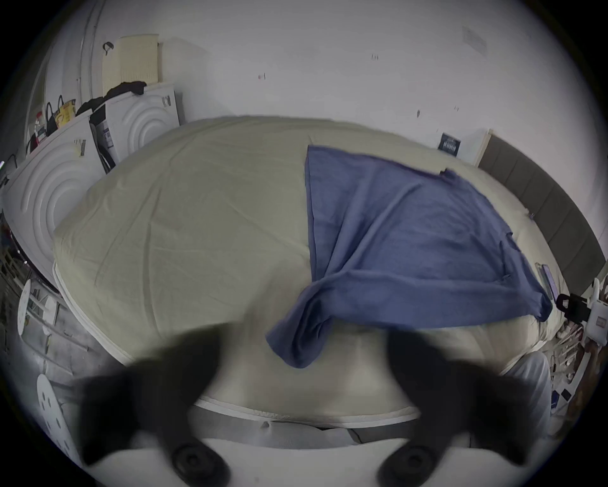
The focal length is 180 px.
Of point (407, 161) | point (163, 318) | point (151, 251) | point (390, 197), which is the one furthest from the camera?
point (407, 161)

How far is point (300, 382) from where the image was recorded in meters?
0.12

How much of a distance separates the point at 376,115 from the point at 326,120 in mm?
357

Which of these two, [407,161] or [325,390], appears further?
[407,161]

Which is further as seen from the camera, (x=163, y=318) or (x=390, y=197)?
(x=390, y=197)

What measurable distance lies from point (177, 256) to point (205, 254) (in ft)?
0.13

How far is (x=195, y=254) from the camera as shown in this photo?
0.20 m

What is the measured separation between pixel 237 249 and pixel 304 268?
0.08 metres

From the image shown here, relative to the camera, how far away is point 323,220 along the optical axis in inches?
9.65

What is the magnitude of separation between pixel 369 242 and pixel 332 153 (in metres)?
0.30

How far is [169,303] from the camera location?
152 millimetres

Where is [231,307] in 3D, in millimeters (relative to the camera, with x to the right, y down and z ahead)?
(-72, 62, 161)

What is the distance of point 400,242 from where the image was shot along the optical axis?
0.22m

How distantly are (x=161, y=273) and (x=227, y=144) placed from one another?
1.469 feet

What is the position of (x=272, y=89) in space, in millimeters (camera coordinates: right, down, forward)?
(-195, -940, 816)

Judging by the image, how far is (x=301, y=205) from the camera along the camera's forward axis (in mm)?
271

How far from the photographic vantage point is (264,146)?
1.448 feet

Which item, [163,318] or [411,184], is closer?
[163,318]

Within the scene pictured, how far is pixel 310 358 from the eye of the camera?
13.0cm

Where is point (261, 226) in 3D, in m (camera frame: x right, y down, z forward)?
(-0.058, -0.024, 0.237)

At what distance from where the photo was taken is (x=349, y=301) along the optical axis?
6.09 inches

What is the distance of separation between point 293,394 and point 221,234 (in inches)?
7.96

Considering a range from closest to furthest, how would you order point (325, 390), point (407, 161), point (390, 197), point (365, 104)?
point (325, 390) → point (390, 197) → point (407, 161) → point (365, 104)
